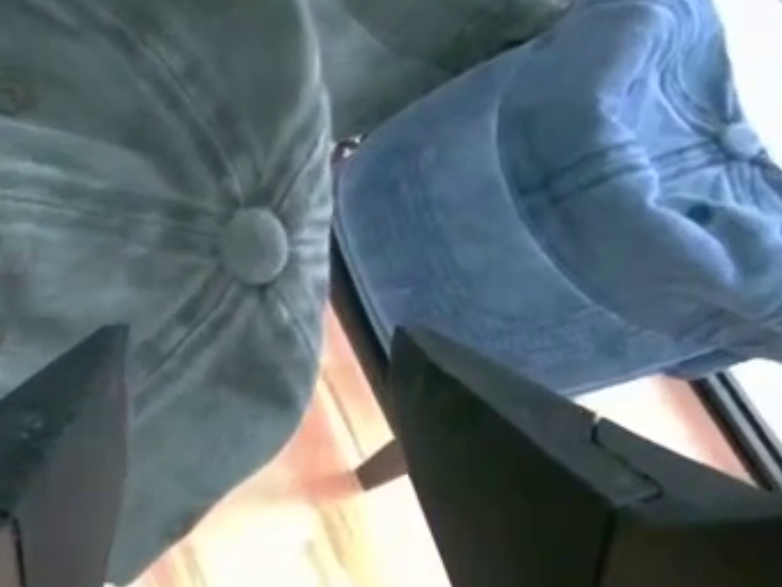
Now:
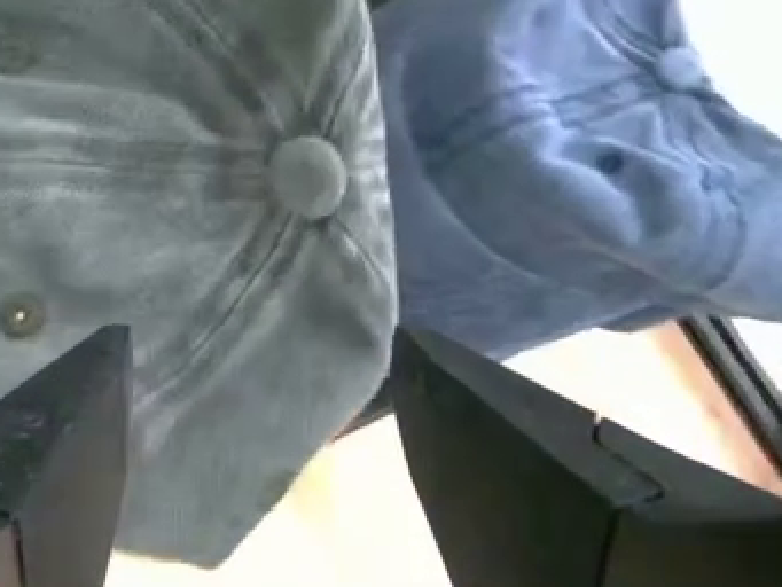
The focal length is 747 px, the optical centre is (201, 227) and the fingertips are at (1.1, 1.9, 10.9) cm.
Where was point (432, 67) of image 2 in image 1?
[531, 123]
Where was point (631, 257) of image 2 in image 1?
[722, 298]
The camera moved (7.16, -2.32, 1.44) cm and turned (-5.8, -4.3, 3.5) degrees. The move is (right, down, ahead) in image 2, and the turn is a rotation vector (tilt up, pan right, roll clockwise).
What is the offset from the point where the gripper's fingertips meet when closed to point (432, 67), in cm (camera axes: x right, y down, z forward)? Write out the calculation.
Same point in image 1: (531, 123)
Lens distortion: small
Without the rotation = (531, 123) rotated by (5.8, 4.3, -3.5) degrees = (599, 16)
Parallax in x = 599 - 432 = 167 px
Pixels from centre = 599 - 201 = 398 px
Depth = (focal length * move right - pixels from centre * move ahead) / parallax = (747 * 7.16 - 398 * 1.44) / 167 = (5348.52 - 573.12) / 167 = 4775.4 / 167 = 28.6 cm
Right of the camera = (x - centre x) * depth / focal length = (432 - 201) * 28.6 / 747 = 8.8 cm
Down from the camera = (y - centre y) * depth / focal length = (67 - 227) * 28.6 / 747 = -6.1 cm
Offset = (right, down, depth) - fingertips = (8.8, -6.1, 28.6) - (1.1, 1.9, 10.9) = (7.7, -8.0, 17.7) cm
Is that point where the fingertips would close? no
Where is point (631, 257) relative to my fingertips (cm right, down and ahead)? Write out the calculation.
Same point in image 1: (722, 298)
Lens distortion: small
Without the rotation = (722, 298) rotated by (5.8, 4.3, -3.5) degrees = (810, 189)
Parallax in x = 810 - 631 = 179 px
Pixels from centre = 810 - 201 = 609 px
Depth = (focal length * move right - pixels from centre * move ahead) / parallax = (747 * 7.16 - 609 * 1.44) / 179 = (5348.52 - 876.96) / 179 = 4471.56 / 179 = 25.0 cm
Right of the camera = (x - centre x) * depth / focal length = (631 - 201) * 25.0 / 747 = 14.4 cm
Down from the camera = (y - centre y) * depth / focal length = (257 - 227) * 25.0 / 747 = 1.0 cm
Offset = (right, down, depth) - fingertips = (14.4, 1.0, 25.0) - (1.1, 1.9, 10.9) = (13.3, -0.9, 14.1) cm
Is that point where the fingertips would close? no
